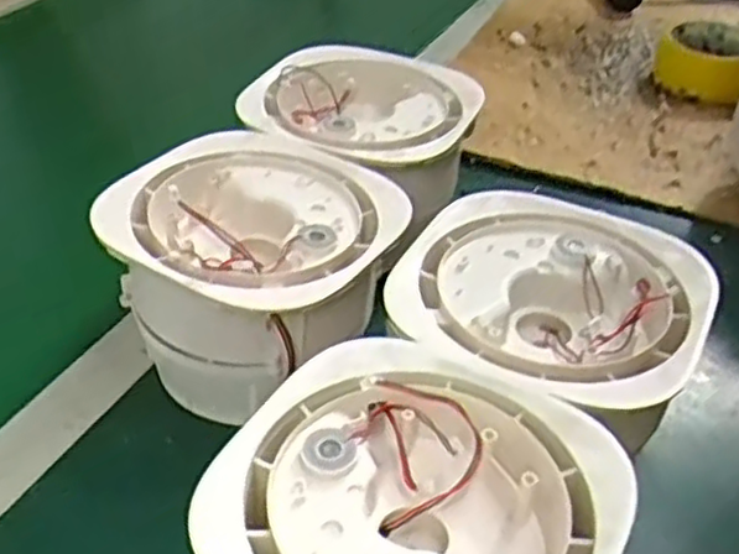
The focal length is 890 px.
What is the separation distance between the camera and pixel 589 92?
2.786 ft

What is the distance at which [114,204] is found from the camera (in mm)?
440

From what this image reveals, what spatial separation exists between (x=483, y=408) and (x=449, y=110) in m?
0.268

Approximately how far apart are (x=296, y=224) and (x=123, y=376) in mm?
129

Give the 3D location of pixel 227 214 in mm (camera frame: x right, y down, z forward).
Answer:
(-78, -34, 485)

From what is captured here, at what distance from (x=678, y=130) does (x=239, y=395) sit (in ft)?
1.704

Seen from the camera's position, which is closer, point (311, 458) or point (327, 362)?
point (311, 458)

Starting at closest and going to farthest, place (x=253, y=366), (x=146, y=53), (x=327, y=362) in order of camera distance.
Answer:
(x=327, y=362), (x=253, y=366), (x=146, y=53)

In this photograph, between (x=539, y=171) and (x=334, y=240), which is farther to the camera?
(x=539, y=171)

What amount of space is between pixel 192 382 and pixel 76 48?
143.2 centimetres

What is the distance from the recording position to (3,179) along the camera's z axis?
1.848 metres

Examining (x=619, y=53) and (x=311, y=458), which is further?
(x=619, y=53)

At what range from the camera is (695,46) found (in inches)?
37.31

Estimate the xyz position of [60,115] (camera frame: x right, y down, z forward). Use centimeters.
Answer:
(-63.0, -32.9, 179.4)

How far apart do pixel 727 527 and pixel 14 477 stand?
347 mm

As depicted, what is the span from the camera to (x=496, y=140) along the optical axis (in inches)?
29.03

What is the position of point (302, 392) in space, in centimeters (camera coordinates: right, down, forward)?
(-2.7, 4.6, 35.4)

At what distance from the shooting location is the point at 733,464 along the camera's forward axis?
1.525 feet

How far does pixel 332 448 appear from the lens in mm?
329

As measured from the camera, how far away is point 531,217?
1.547 feet

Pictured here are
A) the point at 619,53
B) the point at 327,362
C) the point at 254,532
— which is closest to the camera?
the point at 254,532

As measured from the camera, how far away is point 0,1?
2.977 feet

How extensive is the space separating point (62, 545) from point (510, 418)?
0.214 metres
